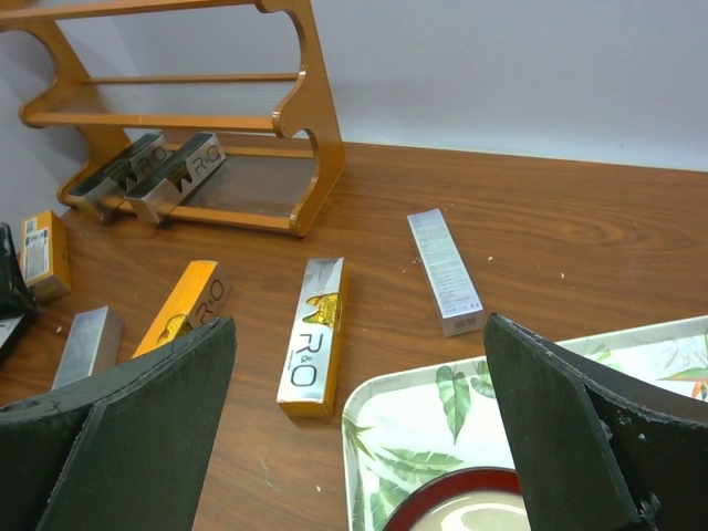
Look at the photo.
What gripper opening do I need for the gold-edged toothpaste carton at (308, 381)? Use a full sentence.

The gold-edged toothpaste carton at (308, 381) has a width of 5.2 centimeters.

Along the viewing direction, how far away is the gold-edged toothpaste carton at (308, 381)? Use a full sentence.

Along the camera's viewing axis, the gold-edged toothpaste carton at (308, 381) is 42.8 centimeters out.

